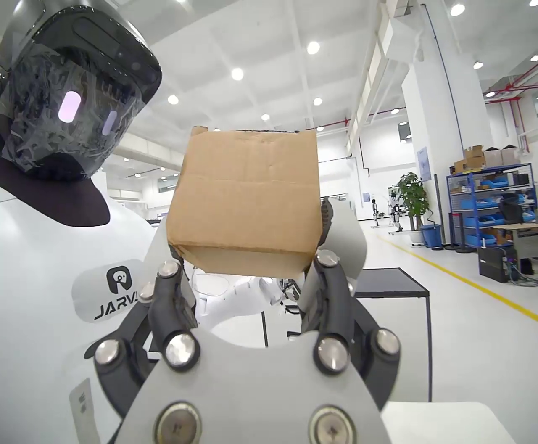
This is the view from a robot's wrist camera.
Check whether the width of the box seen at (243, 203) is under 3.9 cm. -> no
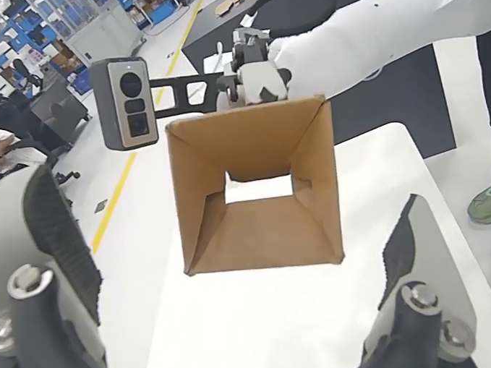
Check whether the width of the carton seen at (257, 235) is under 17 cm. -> yes
